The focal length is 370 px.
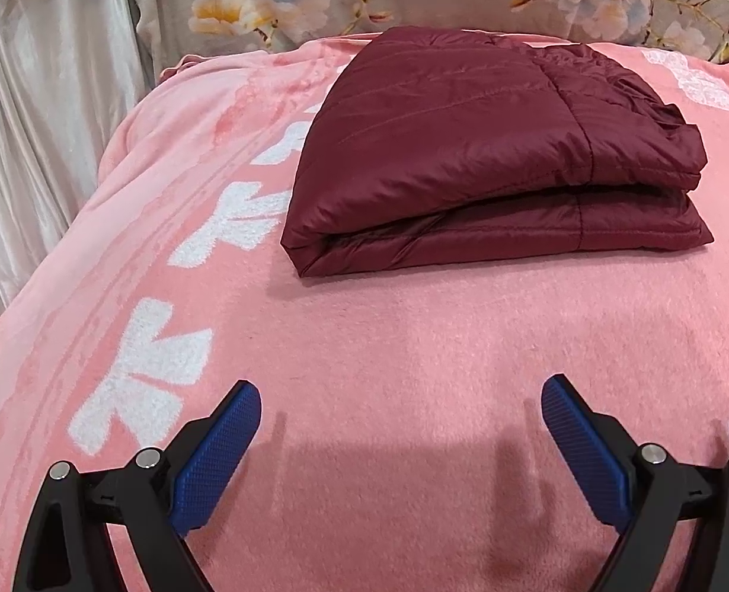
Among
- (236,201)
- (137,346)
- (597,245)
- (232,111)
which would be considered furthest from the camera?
(232,111)

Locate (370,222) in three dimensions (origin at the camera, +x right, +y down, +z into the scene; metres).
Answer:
(0.003, -0.035, 0.171)

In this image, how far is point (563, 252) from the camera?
0.550 feet

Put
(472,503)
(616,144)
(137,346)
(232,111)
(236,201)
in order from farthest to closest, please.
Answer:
1. (232,111)
2. (236,201)
3. (137,346)
4. (616,144)
5. (472,503)

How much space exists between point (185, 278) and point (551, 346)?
0.754 feet

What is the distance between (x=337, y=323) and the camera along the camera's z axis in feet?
0.589

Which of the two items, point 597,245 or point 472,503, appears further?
point 597,245

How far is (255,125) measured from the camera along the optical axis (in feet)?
1.495

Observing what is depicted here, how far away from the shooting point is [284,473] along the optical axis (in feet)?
0.430

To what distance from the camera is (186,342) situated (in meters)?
0.194

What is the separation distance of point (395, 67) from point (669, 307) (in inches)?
9.38

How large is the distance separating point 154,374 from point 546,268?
0.220 m

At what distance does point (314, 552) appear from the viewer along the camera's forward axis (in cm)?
10.7

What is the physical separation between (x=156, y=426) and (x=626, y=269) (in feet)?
0.836

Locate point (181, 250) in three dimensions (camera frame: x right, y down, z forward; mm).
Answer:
(-147, -34, 264)

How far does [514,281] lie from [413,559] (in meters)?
0.133

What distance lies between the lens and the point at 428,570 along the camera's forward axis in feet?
0.310

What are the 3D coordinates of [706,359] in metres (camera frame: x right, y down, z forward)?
(0.151, 0.032, 0.107)

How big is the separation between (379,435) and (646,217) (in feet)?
0.555

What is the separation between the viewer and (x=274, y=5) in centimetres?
51.1

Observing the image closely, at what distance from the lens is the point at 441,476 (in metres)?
0.118

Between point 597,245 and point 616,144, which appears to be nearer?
point 616,144

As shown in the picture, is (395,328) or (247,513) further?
(395,328)
